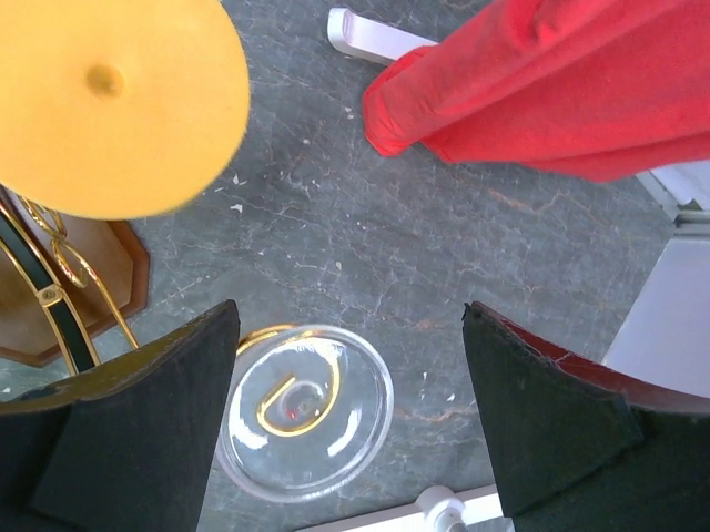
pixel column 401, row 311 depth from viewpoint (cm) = 46.3
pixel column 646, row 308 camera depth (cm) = 61.0
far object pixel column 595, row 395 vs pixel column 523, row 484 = pixel column 523, row 484
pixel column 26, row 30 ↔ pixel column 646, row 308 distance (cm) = 71.6
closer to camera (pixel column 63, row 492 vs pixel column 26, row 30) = pixel column 63, row 492
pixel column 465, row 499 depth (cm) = 49.8
